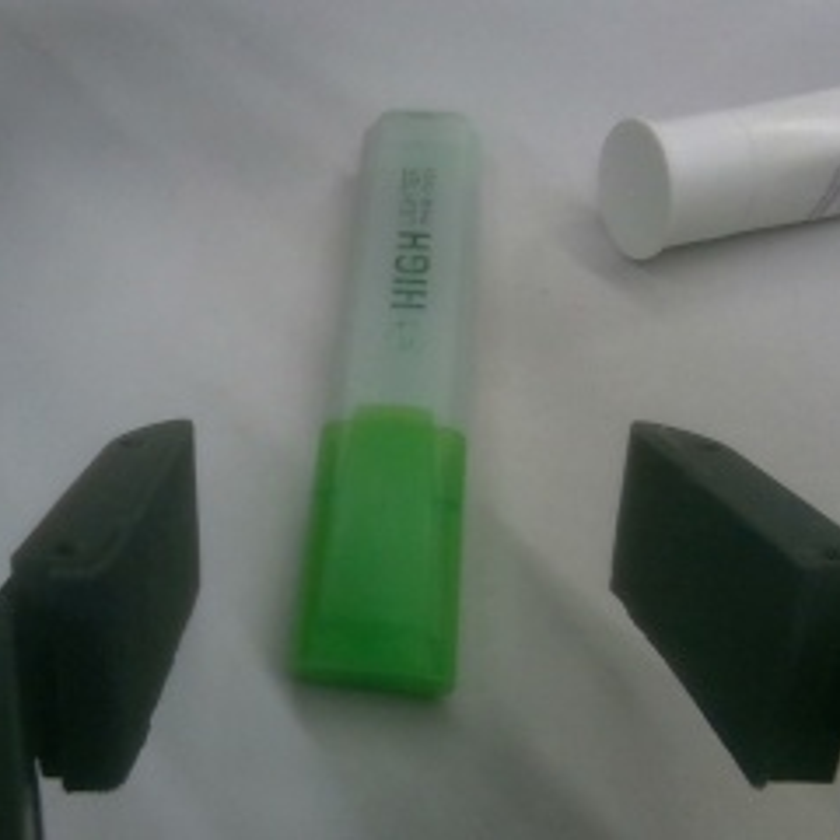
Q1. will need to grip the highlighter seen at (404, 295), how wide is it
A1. About 21 millimeters

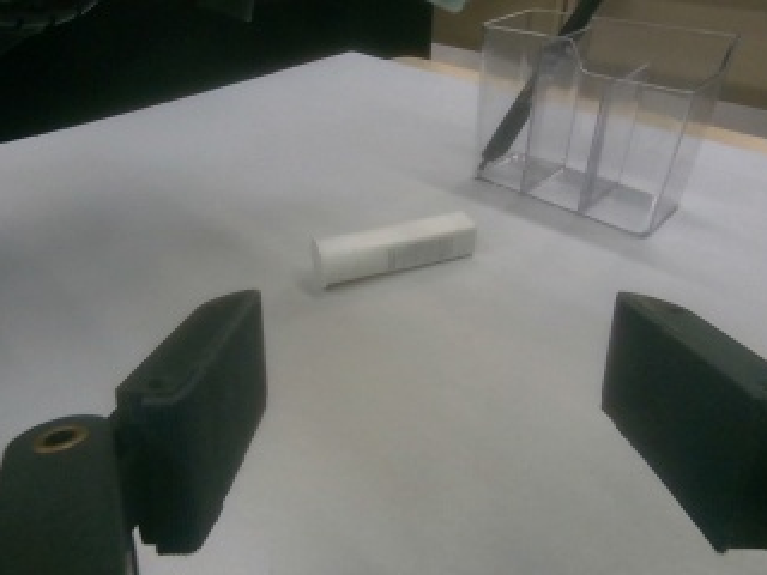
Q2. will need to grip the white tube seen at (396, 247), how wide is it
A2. About 24 millimeters

